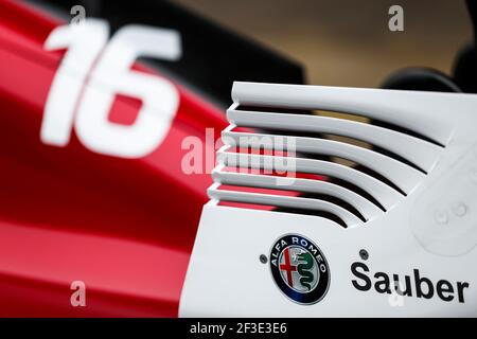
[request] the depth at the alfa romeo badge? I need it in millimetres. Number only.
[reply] 1040
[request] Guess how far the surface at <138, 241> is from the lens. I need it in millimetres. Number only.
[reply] 1076
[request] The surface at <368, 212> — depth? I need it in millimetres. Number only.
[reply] 1029
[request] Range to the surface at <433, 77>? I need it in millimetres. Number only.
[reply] 996
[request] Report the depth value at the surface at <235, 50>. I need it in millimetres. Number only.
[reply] 1057
